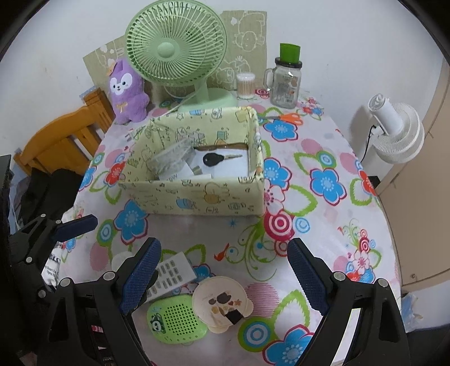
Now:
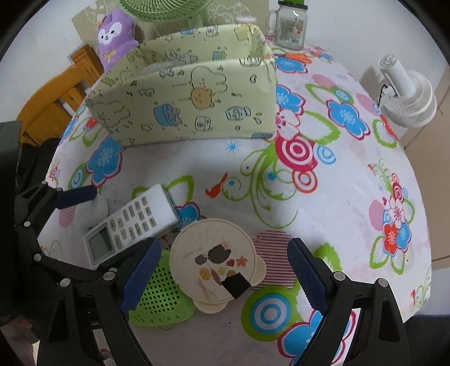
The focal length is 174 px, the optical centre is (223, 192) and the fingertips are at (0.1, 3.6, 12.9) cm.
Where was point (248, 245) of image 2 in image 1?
[242, 292]
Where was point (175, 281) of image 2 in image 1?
[195, 314]
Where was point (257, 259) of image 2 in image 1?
[247, 300]
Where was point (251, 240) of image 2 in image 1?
[244, 289]
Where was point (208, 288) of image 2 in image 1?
[217, 318]
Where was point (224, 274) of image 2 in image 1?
[227, 310]
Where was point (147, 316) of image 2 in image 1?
[174, 337]
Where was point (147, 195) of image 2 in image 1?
[174, 259]
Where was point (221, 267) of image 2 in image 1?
[225, 306]
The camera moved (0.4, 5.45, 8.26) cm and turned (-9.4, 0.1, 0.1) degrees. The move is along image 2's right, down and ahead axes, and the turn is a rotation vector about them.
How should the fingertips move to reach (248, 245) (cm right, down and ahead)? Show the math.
Same point in image 1: (242, 292)
Lens distortion: too large to triangulate
Estimated depth ≈ 14.2 cm
Right of the camera ≈ 2.1 cm
Down from the camera ≈ 4.5 cm
From the fingertips = (right, down, depth) - fingertips = (2.1, 4.5, 14.2) - (0.1, 3.6, 12.9) = (2.0, 0.9, 1.3) cm
Is that point where the fingertips would close? maybe
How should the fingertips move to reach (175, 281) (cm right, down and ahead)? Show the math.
Same point in image 1: (195, 314)
Lens distortion: large, but it mostly cancels out here
Without the rotation = (195, 314) rotated by (9.4, -0.1, -0.1) degrees = (197, 276)
Disparity in x = 197 - 175 = 22 px
Pixels from centre = 197 - 223 = -26 px
Depth = (focal length * move right - pixels from centre * move ahead) / disparity = (174 * 0.4 - (-26) * 8.26) / 22 = (69.6 - (-214.76)) / 22 = 284.36 / 22 = 12.9 cm
Right of the camera ≈ -4.1 cm
Down from the camera ≈ 7.5 cm
From the fingertips = (right, down, depth) - fingertips = (-4.1, 7.5, 12.9) - (0.1, 3.6, 12.9) = (-4.2, 3.9, 0.0) cm
Is that point where the fingertips would close? no
